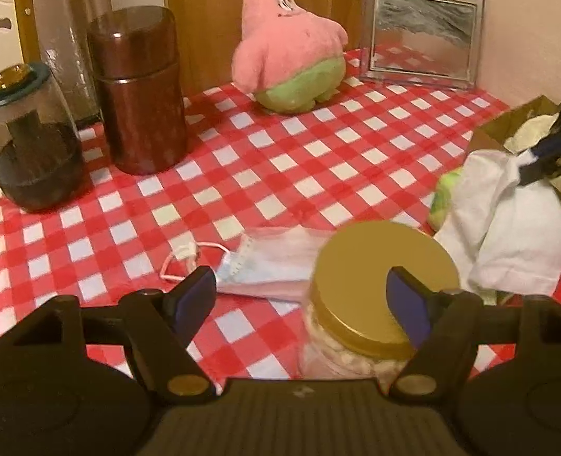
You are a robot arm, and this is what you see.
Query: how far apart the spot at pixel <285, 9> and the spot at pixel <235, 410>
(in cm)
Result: 56.2cm
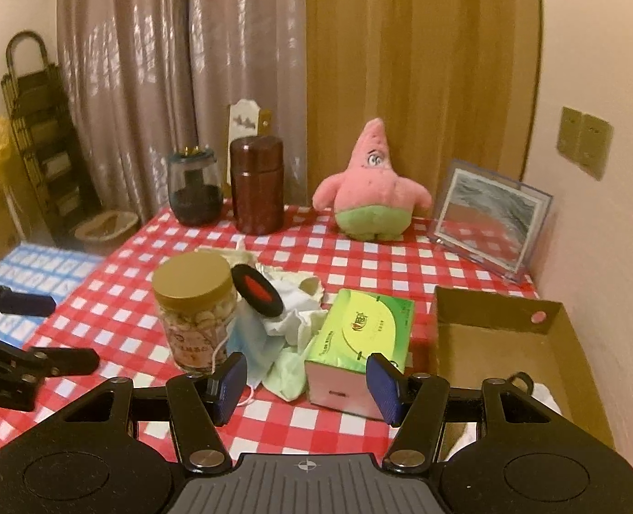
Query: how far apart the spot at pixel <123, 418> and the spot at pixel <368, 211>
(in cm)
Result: 60.8cm
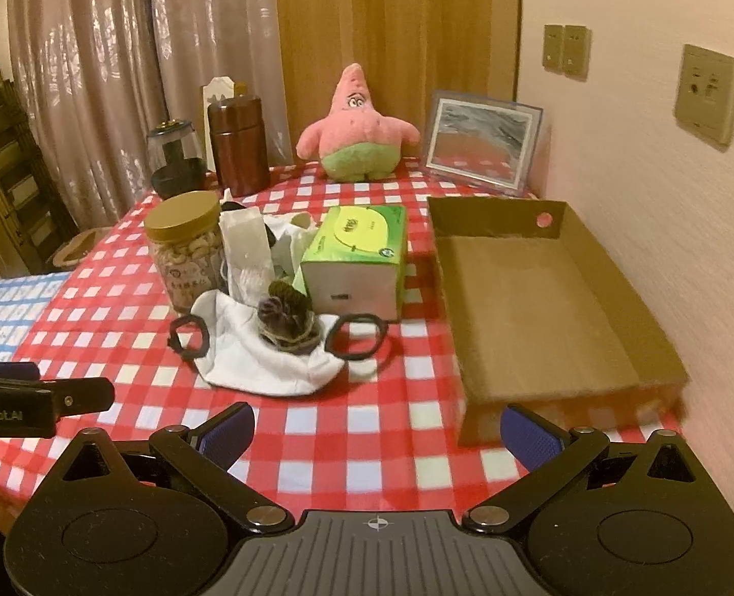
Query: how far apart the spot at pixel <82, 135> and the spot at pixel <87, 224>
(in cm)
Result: 61.2cm
